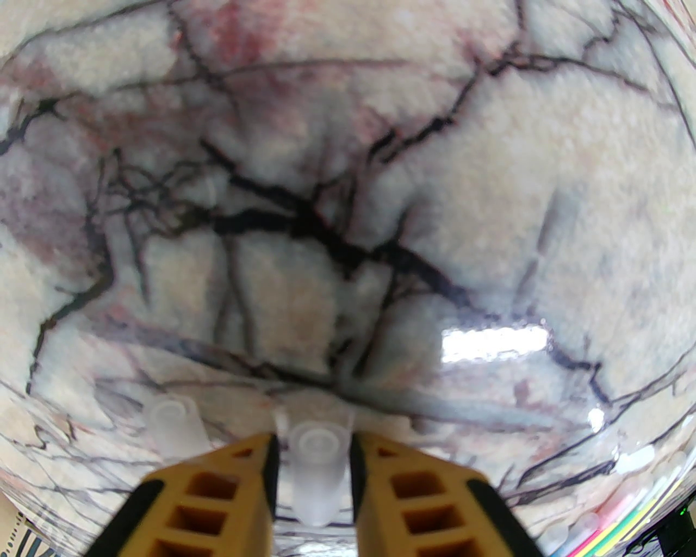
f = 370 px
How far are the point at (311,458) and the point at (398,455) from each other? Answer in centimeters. 2.4 cm.
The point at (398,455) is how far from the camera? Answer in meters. 0.073 m.
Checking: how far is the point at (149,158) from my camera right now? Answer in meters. 0.066 m.
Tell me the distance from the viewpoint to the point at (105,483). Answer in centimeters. 12.0 cm.
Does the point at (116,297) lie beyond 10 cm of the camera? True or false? False.
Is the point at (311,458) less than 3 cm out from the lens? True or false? False.
